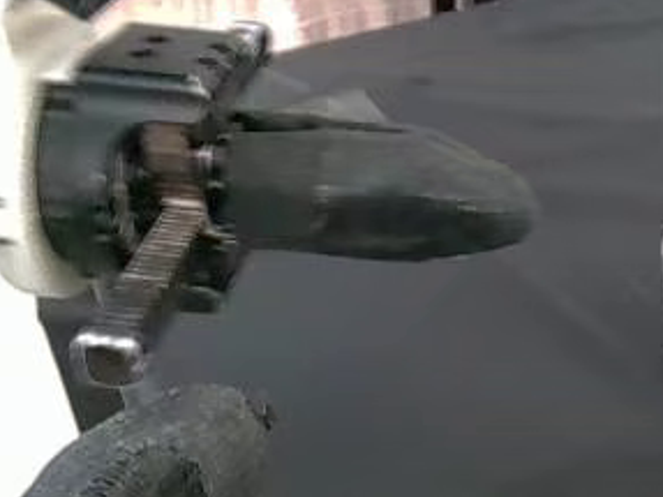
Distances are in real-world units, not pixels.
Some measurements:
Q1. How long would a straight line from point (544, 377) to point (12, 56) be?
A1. ~17 cm

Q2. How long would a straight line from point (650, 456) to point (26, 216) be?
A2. ~16 cm

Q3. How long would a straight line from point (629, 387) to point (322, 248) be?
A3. ~11 cm

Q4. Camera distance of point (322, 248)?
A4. ~21 cm

